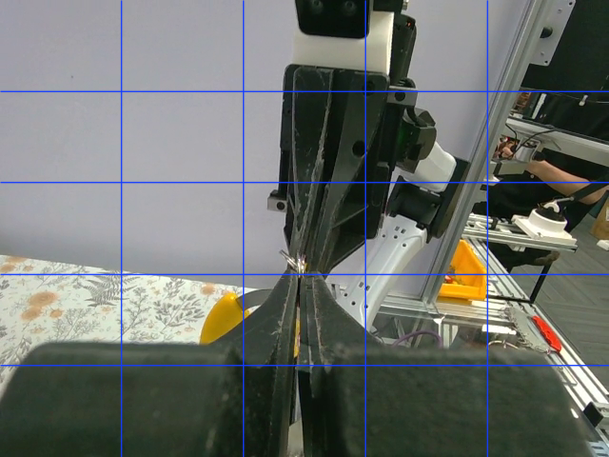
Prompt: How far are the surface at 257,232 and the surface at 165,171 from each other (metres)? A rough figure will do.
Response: Looks like 0.23 metres.

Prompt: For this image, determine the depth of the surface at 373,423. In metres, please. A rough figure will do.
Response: 0.03 metres from the camera.

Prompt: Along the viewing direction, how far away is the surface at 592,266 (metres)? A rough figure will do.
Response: 3.10 metres, roughly.

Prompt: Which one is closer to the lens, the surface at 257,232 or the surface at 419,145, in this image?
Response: Pretty sure it's the surface at 419,145.

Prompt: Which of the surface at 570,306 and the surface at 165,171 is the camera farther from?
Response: The surface at 570,306 lies farther out.

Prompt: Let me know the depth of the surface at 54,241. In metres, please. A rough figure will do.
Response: Estimated at 0.82 metres.

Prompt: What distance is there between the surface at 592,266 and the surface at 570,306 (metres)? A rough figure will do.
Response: Looks like 0.87 metres.

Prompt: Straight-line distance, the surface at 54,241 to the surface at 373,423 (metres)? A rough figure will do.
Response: 0.97 metres or so.

